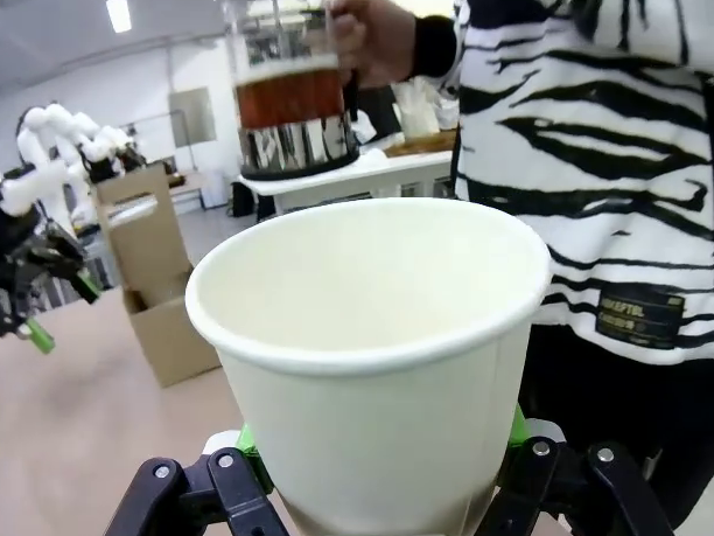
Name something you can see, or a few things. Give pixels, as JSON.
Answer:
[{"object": "jug", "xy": [292, 96]}, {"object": "empty cup", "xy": [377, 341]}]

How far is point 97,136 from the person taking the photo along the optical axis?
184.7 cm

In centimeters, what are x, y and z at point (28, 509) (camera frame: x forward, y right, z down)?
(24.8, -29.2, 21.0)

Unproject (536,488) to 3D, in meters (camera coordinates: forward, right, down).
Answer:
(0.082, 0.041, 0.050)

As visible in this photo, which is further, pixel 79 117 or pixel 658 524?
pixel 79 117

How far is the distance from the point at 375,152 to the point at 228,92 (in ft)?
16.804

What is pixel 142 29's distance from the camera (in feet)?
14.133

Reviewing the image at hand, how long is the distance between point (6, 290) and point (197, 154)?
6.251 m

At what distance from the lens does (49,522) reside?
0.239 meters

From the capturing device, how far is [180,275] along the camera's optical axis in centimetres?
49.5

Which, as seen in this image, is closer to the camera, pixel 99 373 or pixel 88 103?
pixel 99 373

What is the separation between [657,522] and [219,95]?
6.829 meters

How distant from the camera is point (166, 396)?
1.327 ft

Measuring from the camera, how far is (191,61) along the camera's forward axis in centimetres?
562.0

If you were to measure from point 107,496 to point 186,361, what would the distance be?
0.179 metres

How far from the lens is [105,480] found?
290 millimetres

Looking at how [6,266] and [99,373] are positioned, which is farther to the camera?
[99,373]

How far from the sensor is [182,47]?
5489mm
